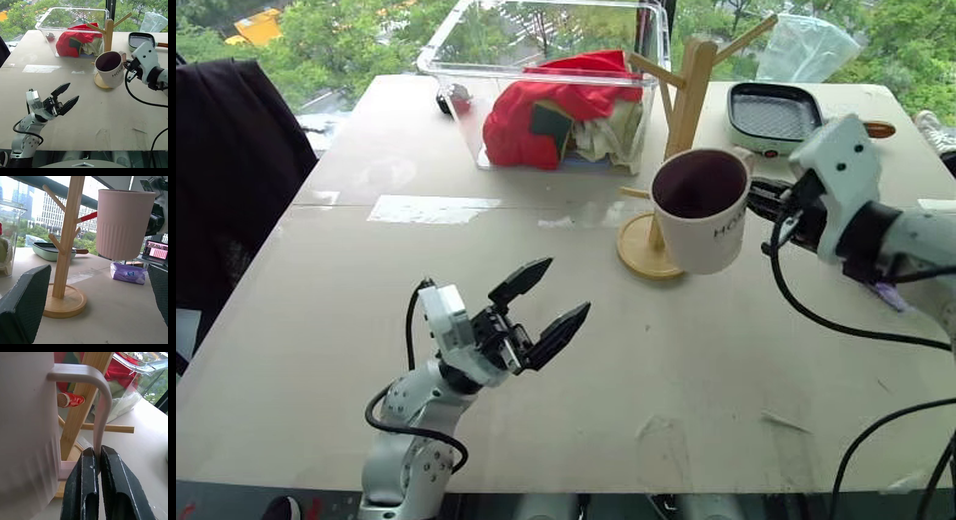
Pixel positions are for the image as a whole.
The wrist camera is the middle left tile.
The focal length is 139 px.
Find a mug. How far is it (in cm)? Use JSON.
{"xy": [121, 221], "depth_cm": 21.0}
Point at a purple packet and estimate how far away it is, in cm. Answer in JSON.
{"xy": [129, 273], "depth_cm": 53.8}
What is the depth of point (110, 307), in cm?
32.9
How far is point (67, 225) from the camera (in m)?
0.24
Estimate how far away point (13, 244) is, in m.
0.35
